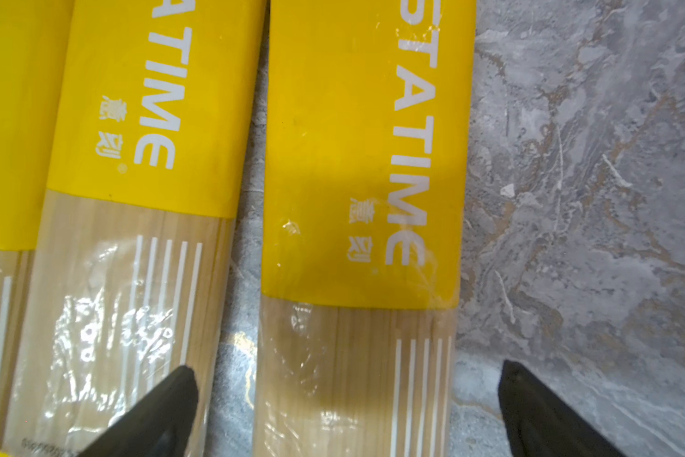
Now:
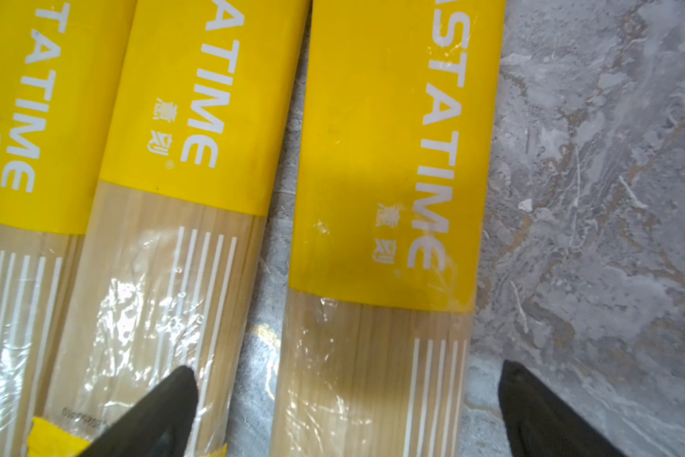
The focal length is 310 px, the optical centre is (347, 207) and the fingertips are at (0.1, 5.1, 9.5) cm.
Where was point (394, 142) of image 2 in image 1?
[364, 130]
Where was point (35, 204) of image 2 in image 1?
out of view
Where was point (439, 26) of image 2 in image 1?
[407, 2]
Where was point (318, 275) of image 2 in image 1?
[291, 278]
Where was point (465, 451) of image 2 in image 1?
[455, 449]
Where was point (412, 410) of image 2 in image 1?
[398, 414]
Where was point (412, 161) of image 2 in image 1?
[385, 150]
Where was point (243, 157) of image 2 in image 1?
[204, 155]
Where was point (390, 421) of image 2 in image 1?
[374, 427]
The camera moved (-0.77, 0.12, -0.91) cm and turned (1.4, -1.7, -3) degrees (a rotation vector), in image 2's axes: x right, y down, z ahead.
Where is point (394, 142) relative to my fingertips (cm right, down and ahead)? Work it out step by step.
Match in image 1: (364, 130)
Lens distortion: small
Without the rotation = (364, 130) rotated by (-1.4, 1.7, 3) degrees = (377, 139)
Parallax in x = 377 - 394 = -17 px
Pixels from centre = 377 - 347 = 30 px
Depth = (focal length * move right - pixels from centre * move ahead) / parallax = (310 * (-0.77) - 30 * (-0.91)) / (-17) = (-238.7 - (-27.3)) / (-17) = -211.4 / (-17) = 12.4 cm
Right of the camera ~ 1.9 cm
Down from the camera ~ -2.4 cm
From the fingertips = (right, down, depth) - fingertips = (1.9, -2.4, 12.4) - (0.1, 5.1, 9.5) = (1.8, -7.5, 2.9) cm
Between the fingers? no
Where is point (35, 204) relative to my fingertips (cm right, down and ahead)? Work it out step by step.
Match in image 1: out of view, so can't triangulate
Estimated depth ~ 14.2 cm
Right of the camera = (x - centre x) * depth / focal length = (35 - 347) * 14.2 / 310 = -14.3 cm
Down from the camera = (y - centre y) * depth / focal length = (204 - 207) * 14.2 / 310 = -0.1 cm
From the fingertips = (right, down, depth) - fingertips = (-14.3, -0.1, 14.2) - (0.1, 5.1, 9.5) = (-14.4, -5.2, 4.7) cm
Between the fingers? no
